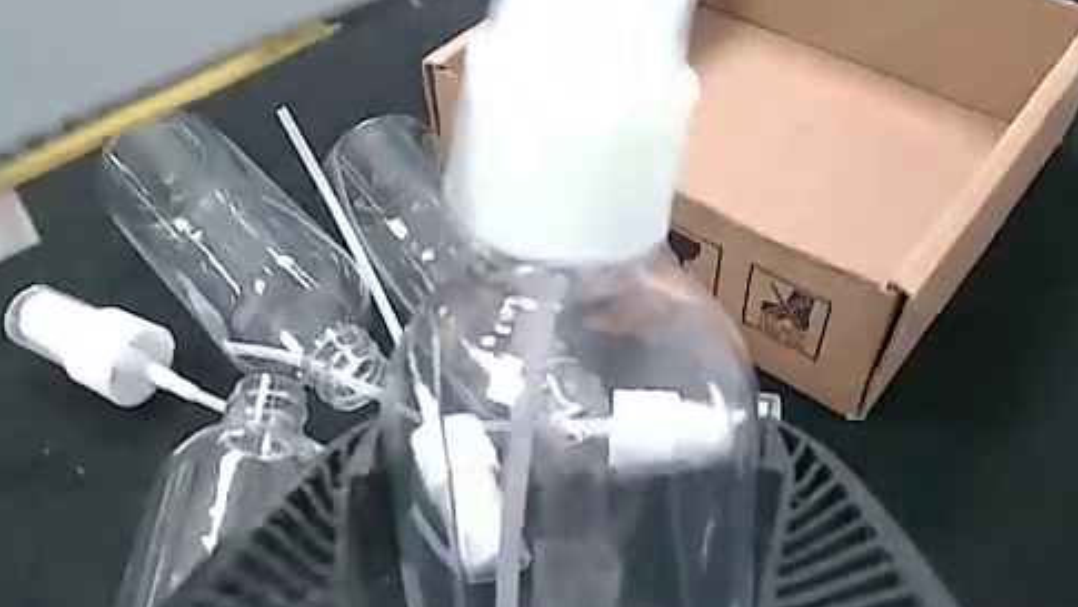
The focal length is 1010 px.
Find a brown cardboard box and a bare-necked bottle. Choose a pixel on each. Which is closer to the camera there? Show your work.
Brown cardboard box: pixel (890, 87), depth ≈ 35.6 cm
Bare-necked bottle: pixel (223, 479), depth ≈ 22.6 cm
Depths: 22.6 < 35.6
Answer: bare-necked bottle
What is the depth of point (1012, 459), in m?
0.252
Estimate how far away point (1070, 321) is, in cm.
28.0
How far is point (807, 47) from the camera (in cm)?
37.5
